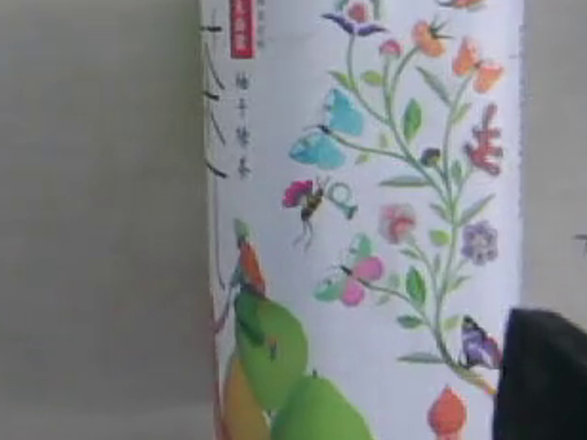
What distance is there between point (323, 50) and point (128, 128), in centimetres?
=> 7.3 centimetres.
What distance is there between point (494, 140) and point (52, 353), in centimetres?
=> 12.0 centimetres.
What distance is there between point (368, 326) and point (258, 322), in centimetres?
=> 2.1 centimetres.
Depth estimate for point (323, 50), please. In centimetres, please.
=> 17.1 centimetres.
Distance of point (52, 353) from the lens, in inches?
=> 9.2 inches.
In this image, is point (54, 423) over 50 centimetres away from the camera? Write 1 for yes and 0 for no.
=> 0
